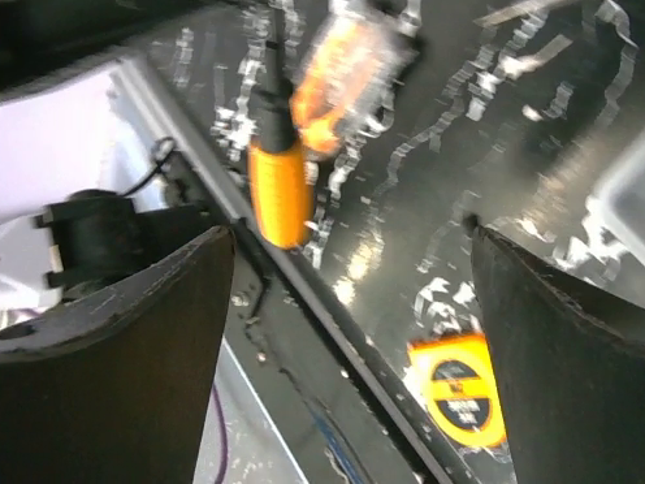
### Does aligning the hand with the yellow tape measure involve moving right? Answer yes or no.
Yes

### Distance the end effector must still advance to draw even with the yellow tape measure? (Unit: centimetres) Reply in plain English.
1.8 centimetres from the fingertips.

